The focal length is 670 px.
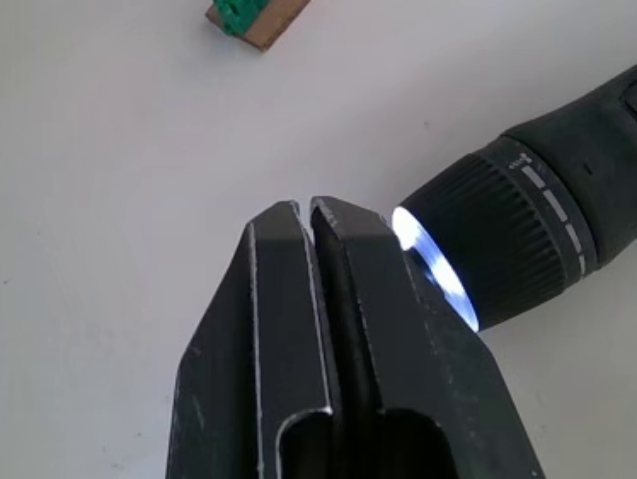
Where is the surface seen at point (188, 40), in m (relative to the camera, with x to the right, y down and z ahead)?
(-0.043, -0.066, 0.214)

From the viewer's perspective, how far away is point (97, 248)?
0.20m

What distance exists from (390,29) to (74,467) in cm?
15.7

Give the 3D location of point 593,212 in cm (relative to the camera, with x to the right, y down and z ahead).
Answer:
(6.0, -0.6, 15.2)

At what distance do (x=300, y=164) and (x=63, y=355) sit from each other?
0.09m

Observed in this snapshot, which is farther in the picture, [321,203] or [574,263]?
[574,263]

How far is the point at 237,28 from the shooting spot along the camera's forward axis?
20.6 centimetres

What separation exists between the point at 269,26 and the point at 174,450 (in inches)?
6.76

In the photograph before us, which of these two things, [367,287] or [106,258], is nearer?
[367,287]

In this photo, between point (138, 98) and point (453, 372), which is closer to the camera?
point (453, 372)

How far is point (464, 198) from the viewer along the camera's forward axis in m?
0.16

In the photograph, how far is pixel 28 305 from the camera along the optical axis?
0.19m

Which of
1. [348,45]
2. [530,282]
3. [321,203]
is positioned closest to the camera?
[321,203]

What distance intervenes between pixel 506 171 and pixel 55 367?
0.13 m

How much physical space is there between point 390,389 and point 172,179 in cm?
14.9

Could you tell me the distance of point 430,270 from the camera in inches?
6.11

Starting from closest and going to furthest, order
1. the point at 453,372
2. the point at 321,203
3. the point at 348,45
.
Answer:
the point at 453,372 → the point at 321,203 → the point at 348,45

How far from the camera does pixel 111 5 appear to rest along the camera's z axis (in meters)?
0.22

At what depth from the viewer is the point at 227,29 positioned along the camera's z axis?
209mm

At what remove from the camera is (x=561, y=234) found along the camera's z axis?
0.15 meters

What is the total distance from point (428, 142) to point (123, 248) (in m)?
0.09

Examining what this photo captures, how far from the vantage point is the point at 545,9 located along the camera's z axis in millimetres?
201

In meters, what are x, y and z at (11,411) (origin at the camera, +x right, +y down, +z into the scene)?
(-0.087, 0.049, 0.186)
